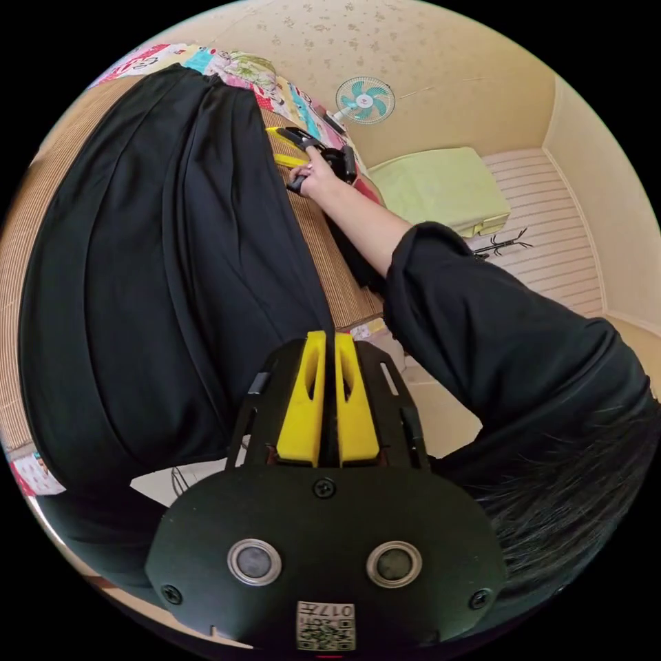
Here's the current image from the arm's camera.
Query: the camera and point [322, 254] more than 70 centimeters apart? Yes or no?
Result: No
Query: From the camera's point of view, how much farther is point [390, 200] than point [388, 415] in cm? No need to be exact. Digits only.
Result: 148
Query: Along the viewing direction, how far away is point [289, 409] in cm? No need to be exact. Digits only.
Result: 7
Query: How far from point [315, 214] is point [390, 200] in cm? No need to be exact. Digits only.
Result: 163
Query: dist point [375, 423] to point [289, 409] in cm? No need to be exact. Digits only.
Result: 4
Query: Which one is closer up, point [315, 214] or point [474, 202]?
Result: point [315, 214]
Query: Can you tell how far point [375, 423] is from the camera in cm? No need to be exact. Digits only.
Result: 7
